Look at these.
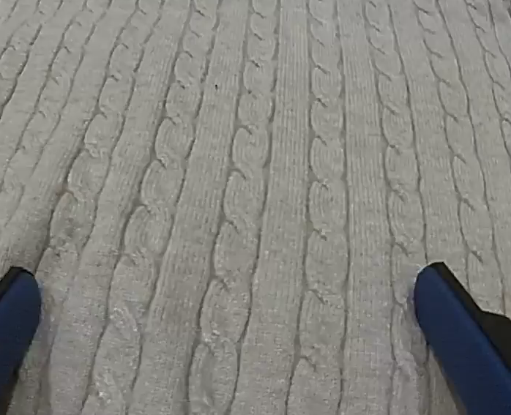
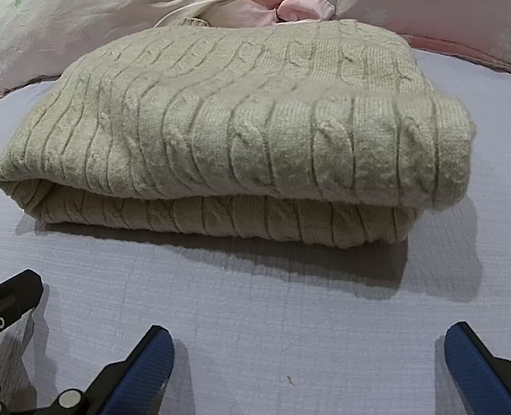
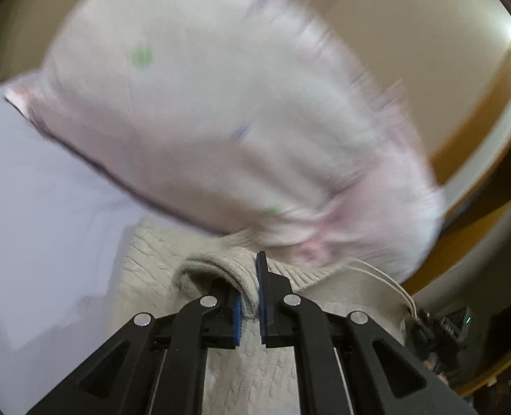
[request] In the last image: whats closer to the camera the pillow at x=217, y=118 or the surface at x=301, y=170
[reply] I'd say the pillow at x=217, y=118.
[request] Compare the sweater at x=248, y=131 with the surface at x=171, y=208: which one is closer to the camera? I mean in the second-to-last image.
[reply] The sweater at x=248, y=131 is closer.
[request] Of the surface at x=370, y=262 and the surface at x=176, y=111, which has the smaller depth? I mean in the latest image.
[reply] It looks like the surface at x=176, y=111 is nearer.
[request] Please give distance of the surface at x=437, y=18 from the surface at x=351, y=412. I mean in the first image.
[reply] Around 167 millimetres, point to point.
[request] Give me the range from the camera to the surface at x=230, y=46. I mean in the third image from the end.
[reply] Roughly 160 millimetres.
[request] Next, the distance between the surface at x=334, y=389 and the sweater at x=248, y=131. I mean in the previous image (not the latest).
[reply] Close to 93 millimetres.
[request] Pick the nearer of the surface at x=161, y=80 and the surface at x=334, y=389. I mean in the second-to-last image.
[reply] The surface at x=334, y=389 is in front.
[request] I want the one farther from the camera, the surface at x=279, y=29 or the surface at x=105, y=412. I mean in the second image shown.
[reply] I'd go with the surface at x=279, y=29.
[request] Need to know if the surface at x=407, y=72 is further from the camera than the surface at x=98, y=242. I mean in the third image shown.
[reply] Yep
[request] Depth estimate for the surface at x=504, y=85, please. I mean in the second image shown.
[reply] Close to 239 millimetres.
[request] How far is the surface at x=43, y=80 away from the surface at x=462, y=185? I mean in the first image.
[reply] 148 millimetres
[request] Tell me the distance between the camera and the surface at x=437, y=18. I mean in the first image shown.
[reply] Looks like 179 millimetres.
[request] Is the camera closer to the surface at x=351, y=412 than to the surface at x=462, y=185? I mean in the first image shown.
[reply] Yep
